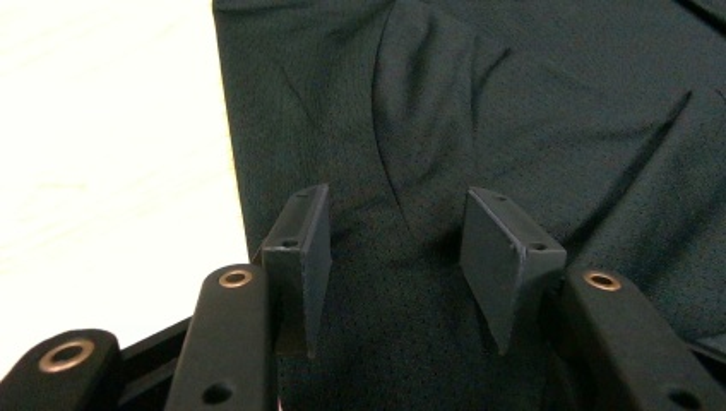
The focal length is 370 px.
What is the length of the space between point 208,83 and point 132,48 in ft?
0.12

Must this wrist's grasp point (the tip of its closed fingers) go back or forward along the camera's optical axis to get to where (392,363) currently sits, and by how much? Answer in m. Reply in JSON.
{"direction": "back", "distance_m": 0.029}

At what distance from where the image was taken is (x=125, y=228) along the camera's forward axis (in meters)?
0.11

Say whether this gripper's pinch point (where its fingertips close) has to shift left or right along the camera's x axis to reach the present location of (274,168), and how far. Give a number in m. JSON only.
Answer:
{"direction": "left", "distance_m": 0.038}

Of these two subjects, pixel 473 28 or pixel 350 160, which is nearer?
pixel 350 160

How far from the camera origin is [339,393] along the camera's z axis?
8.3 cm

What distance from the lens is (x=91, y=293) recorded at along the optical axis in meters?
0.10

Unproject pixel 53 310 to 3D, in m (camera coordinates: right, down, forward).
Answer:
(-0.084, 0.029, 0.100)

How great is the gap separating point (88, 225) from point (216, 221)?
39 millimetres

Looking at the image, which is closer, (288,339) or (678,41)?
(288,339)

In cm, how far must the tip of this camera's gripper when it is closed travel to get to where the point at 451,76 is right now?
5.8

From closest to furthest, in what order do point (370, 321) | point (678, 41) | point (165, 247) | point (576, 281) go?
point (576, 281), point (370, 321), point (165, 247), point (678, 41)

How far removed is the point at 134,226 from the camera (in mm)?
112

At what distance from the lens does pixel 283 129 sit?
127 millimetres

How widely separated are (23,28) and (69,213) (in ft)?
0.31

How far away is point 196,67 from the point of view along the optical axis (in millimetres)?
141

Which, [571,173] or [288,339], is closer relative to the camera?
[288,339]

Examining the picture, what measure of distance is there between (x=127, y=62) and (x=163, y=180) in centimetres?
5.9

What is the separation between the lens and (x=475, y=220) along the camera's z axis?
0.09 meters

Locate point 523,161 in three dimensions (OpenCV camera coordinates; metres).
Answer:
(0.047, -0.013, 0.110)

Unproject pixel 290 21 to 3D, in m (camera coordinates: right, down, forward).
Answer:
(-0.030, -0.075, 0.151)

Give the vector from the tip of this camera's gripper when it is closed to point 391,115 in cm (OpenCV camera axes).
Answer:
(0.0, -3.8, 1.1)

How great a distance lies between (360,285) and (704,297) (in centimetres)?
8.6

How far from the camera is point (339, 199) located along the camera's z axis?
103mm

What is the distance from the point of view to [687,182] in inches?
4.18

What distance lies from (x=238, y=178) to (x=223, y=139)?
0.02 meters

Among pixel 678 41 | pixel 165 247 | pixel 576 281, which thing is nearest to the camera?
pixel 576 281
